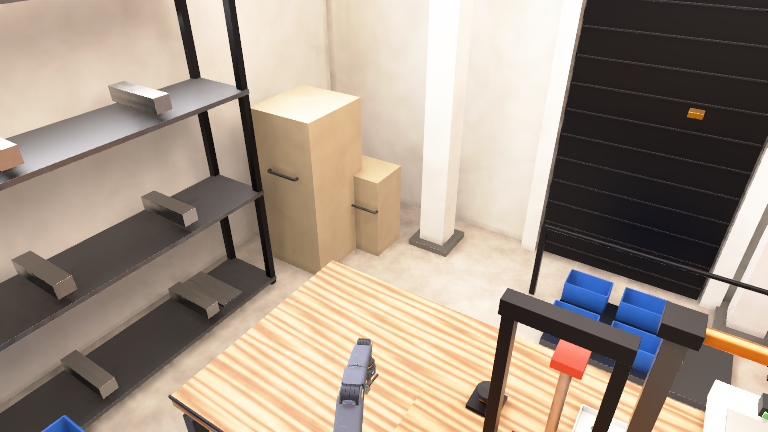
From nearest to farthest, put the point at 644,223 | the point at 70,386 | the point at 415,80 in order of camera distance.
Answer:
the point at 70,386
the point at 644,223
the point at 415,80

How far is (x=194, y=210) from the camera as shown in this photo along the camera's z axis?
3.143 m

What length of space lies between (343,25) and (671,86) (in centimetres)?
263.8

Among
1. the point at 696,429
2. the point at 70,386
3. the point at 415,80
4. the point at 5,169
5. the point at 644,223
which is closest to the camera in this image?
the point at 696,429

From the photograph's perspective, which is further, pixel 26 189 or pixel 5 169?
pixel 26 189

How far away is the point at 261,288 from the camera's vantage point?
3.862 m

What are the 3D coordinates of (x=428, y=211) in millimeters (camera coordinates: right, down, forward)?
(369, -37, 4249)

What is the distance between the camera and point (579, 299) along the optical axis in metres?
3.679

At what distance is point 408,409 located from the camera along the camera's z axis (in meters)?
2.069

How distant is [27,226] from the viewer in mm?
2899

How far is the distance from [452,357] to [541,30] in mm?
2468

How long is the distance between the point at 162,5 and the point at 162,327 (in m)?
2.102

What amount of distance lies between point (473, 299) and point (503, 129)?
137.4 cm

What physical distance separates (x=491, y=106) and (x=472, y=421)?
8.867 ft

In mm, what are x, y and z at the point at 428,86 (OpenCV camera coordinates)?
(322, -937, 3712)

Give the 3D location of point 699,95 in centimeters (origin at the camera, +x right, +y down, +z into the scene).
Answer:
(196.3, -75.0, 319.1)

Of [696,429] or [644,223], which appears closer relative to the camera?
[696,429]

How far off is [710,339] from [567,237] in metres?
2.926

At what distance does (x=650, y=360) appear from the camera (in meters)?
3.126

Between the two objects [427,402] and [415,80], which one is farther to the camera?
[415,80]

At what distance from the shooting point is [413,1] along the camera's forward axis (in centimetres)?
402.4

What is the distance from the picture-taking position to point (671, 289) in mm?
3865

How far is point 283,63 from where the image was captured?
4.247 m
